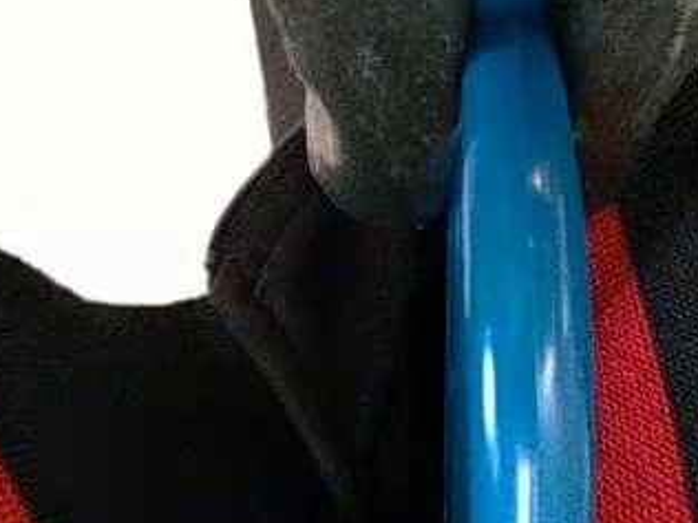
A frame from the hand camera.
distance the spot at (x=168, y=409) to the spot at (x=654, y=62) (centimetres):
6
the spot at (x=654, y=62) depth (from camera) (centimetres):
6
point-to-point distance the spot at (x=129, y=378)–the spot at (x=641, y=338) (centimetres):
5
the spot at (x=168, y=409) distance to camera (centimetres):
9
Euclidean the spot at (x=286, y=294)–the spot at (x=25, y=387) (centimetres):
3
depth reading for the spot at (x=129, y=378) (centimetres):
9
